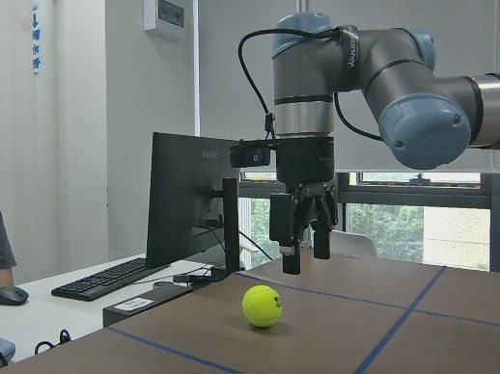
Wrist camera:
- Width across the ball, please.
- 64 mm, roughly.
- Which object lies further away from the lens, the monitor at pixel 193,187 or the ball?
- The monitor is farther.
